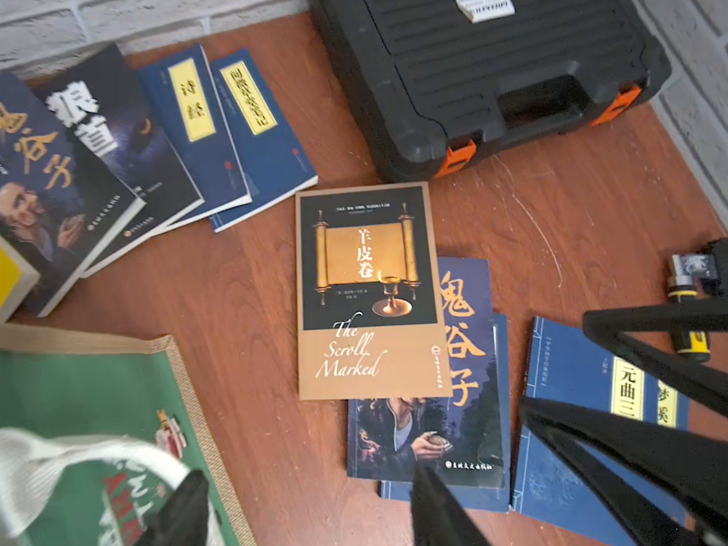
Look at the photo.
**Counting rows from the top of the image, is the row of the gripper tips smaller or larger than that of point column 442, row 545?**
smaller

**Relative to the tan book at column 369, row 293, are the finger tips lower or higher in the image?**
lower

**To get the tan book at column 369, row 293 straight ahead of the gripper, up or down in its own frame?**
down

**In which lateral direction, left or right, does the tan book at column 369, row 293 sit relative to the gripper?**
right

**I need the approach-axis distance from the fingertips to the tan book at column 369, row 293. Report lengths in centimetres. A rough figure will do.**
approx. 28 cm

